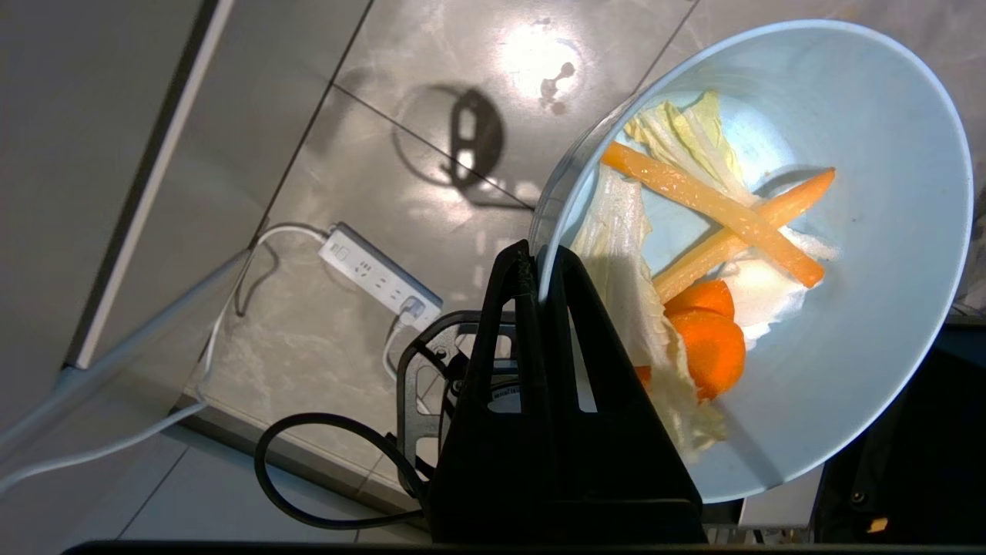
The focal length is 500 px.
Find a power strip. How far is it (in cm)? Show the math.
Location: (347, 251)
Opposite edges: (369, 293), (393, 262)
Size in the image = √((393 - 369)² + (293 - 262)²) = 39 px
Physical size ≈ 6.2 cm
Depth = focal length × physical size / size in the image = 500 × 6.2 / 39 = 79.5 cm
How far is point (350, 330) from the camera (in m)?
0.86
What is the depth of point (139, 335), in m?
0.47
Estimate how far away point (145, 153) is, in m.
0.31
